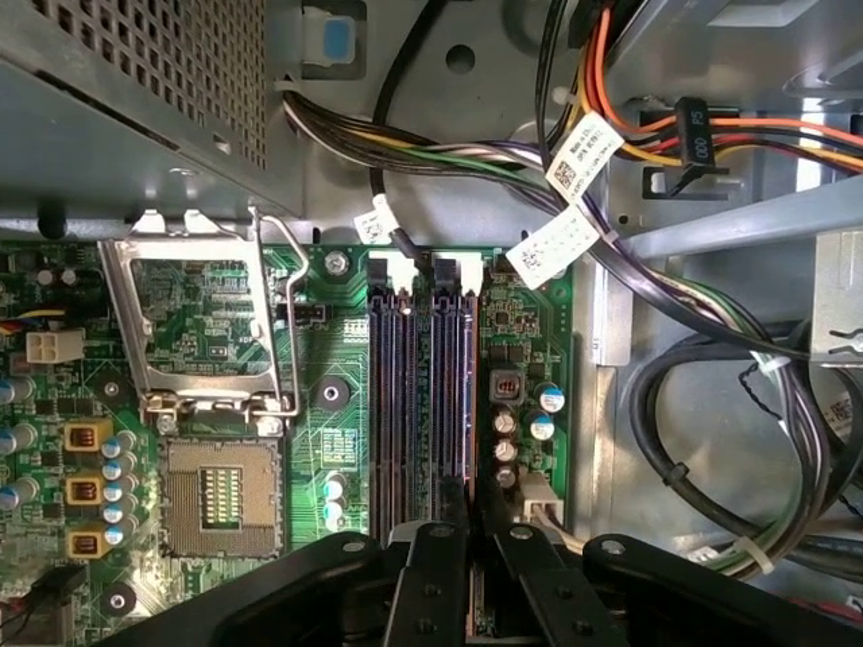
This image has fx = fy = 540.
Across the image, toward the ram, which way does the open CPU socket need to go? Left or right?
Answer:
Right.
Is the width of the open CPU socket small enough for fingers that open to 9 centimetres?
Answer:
Yes.
